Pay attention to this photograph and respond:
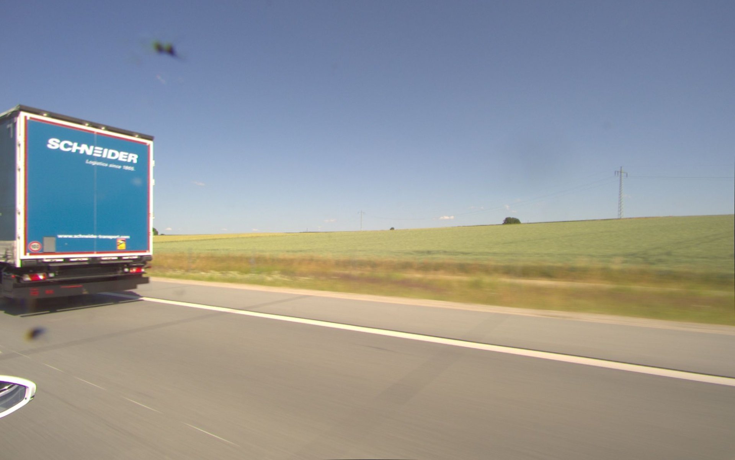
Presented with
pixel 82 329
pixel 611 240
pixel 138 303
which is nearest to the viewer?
pixel 82 329

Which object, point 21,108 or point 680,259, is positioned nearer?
point 21,108

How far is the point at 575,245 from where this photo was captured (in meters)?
37.3

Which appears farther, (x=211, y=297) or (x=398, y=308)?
(x=211, y=297)

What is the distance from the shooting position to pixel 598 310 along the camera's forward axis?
28.4 feet

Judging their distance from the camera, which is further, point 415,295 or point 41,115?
point 415,295

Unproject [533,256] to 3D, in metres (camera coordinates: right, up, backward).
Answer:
(12.64, -1.41, -28.81)

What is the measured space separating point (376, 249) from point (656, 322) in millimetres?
32606

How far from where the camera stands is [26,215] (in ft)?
22.5

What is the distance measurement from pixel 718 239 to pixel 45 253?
55496 mm

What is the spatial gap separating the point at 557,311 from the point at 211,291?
30.1 feet

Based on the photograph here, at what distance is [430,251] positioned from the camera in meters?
36.1

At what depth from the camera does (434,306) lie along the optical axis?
851 centimetres

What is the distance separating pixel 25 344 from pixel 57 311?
3.02 metres

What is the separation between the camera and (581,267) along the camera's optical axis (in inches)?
824

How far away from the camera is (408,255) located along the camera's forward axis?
100 feet

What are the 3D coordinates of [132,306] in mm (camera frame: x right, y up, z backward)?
(-5379, -1525, -8572)

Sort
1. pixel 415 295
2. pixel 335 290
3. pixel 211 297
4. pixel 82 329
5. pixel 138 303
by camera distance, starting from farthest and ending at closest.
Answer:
pixel 335 290 > pixel 415 295 > pixel 211 297 > pixel 138 303 > pixel 82 329

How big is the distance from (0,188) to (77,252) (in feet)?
8.48

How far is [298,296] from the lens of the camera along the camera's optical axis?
398 inches

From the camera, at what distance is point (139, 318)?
7307mm

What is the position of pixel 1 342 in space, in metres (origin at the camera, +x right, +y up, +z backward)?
(-5.51, -1.51, -5.64)

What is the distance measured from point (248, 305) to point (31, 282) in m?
3.88
